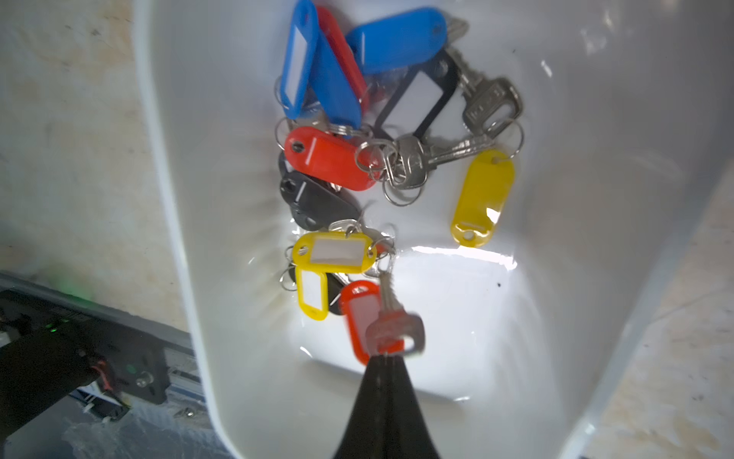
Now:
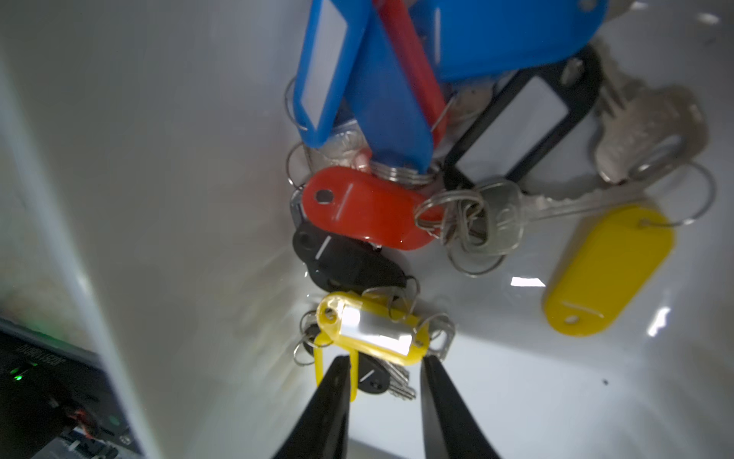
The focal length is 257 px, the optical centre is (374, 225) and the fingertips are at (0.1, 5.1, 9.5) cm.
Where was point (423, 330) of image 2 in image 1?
[373, 250]
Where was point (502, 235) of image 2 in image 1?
[414, 174]
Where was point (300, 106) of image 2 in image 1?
[284, 93]
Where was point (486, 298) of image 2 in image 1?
[413, 224]
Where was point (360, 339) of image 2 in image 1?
[326, 260]
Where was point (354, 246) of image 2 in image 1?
[322, 189]
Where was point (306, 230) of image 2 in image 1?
[289, 178]
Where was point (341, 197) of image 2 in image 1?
[309, 147]
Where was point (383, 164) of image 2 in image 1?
[333, 124]
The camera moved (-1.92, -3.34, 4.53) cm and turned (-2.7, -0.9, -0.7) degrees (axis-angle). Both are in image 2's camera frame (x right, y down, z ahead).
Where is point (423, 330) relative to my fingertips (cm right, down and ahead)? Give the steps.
Same point in image 1: (373, 250)
Lens distortion: small
Without the rotation = (373, 250) rotated by (2.7, 0.9, 0.7) degrees = (377, 238)
Shift in y = 238 - 330 = -92 px
Pixels from centre = 238 - 225 = 13 px
Depth = (focal length × move down - pixels from centre × move ahead) / shift = (257 × (-3.34) - 13 × 4.53) / (-92) = (-858.38 - 58.89) / (-92) = -917.27 / (-92) = 10.0 cm
Right of the camera ≈ 1.9 cm
Down from the camera ≈ 3.8 cm
Offset = (right, down, depth) - fingertips = (1.9, 3.8, 10.0) - (0.1, 5.1, 9.5) = (1.8, -1.3, 0.5) cm
Is that point where the fingertips would close? maybe
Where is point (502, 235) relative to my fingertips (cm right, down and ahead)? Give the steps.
Same point in image 1: (414, 174)
Lens distortion: small
Without the rotation = (414, 174) rotated by (2.7, 0.9, 0.7) degrees = (419, 162)
Shift in x = 419 - 502 = -83 px
Pixels from centre = 419 - 374 = 45 px
Depth = (focal length × move right - pixels from centre × move ahead) / shift = (257 × (-1.92) - 45 × 4.53) / (-83) = (-493.44 - 203.85) / (-83) = -697.29 / (-83) = 8.4 cm
Right of the camera = (x - centre x) × depth / focal length = (502 - 374) × 8.4 / 257 = 4.2 cm
Down from the camera = (y - centre y) × depth / focal length = (235 - 225) × 8.4 / 257 = 0.3 cm
Offset = (right, down, depth) - fingertips = (4.2, 0.3, 8.4) - (0.1, 5.1, 9.5) = (4.1, -4.8, -1.1) cm
Is that point where the fingertips would close? no
